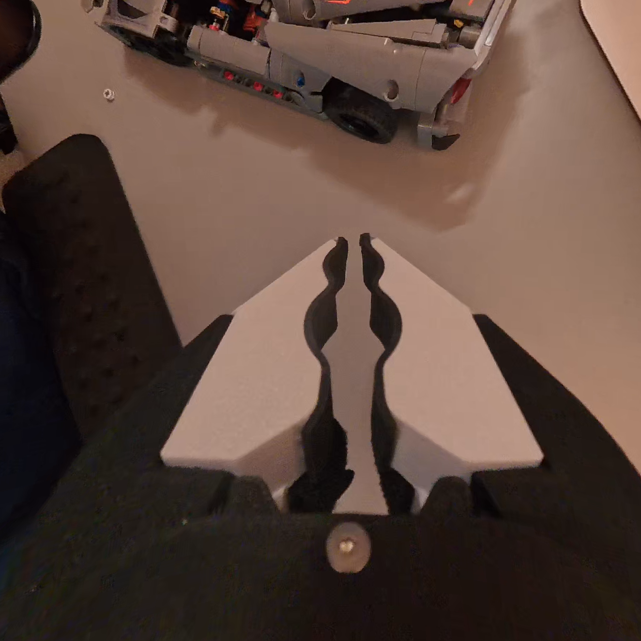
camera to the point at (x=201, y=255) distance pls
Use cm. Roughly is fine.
About 29 centimeters.

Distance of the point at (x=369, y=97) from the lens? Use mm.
About 197 millimeters from the camera.

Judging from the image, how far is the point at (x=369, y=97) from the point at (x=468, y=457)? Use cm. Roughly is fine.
Roughly 20 centimeters in a straight line.

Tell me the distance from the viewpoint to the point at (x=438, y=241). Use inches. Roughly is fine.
9 inches.

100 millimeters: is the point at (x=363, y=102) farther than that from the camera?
Yes

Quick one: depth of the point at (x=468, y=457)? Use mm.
65 millimeters from the camera.

